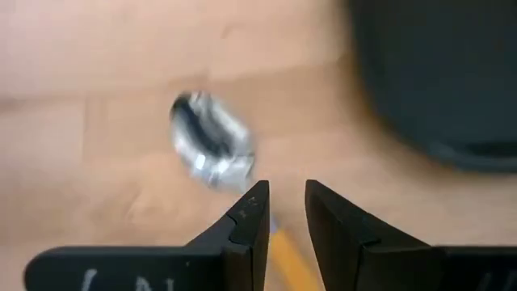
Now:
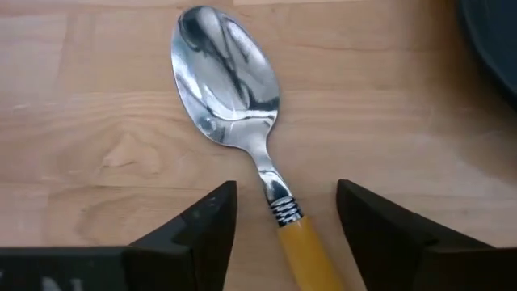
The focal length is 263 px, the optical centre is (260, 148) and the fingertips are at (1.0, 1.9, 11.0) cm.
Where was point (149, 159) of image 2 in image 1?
[163, 207]
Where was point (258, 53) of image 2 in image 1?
[232, 120]
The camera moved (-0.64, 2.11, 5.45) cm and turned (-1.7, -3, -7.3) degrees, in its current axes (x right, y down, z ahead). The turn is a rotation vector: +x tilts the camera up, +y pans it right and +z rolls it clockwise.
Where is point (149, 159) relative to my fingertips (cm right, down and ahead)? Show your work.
In image 1: (163, 207)
Lens distortion: small
Without the rotation = (163, 207) rotated by (1.7, 3, 7.3) degrees = (173, 186)
Disparity in y = 186 - 159 = 27 px
Pixels from centre = 186 - 148 = 38 px
Depth = (focal length * move down - pixels from centre * move ahead) / disparity = (263 * 2.11 - 38 * 5.45) / 27 = (554.93 - 207.1) / 27 = 347.83 / 27 = 12.9 cm
Right of the camera = (x - centre x) * depth / focal length = (149 - 260) * 12.9 / 263 = -5.4 cm
Down from the camera = (y - centre y) * depth / focal length = (159 - 148) * 12.9 / 263 = 0.5 cm
From the fingertips = (right, down, depth) - fingertips = (-5.4, 0.5, 12.9) - (1.0, 1.9, 11.0) = (-6.4, -1.4, 1.9) cm
Between the fingers? no
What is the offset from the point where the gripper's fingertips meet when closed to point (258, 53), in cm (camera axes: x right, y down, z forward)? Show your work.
In image 1: (232, 120)
Lens distortion: small
Without the rotation = (232, 120) rotated by (1.7, 3, 7.3) degrees = (250, 110)
Disparity in y = 110 - 53 = 57 px
Pixels from centre = 110 - 148 = -38 px
Depth = (focal length * move down - pixels from centre * move ahead) / disparity = (263 * 2.11 - (-38) * 5.45) / 57 = (554.93 - (-207.1)) / 57 = 762.03 / 57 = 13.4 cm
Right of the camera = (x - centre x) * depth / focal length = (258 - 260) * 13.4 / 263 = -0.1 cm
Down from the camera = (y - centre y) * depth / focal length = (53 - 148) * 13.4 / 263 = -4.8 cm
From the fingertips = (right, down, depth) - fingertips = (-0.1, -4.8, 13.4) - (1.0, 1.9, 11.0) = (-1.1, -6.7, 2.4) cm
Between the fingers? no
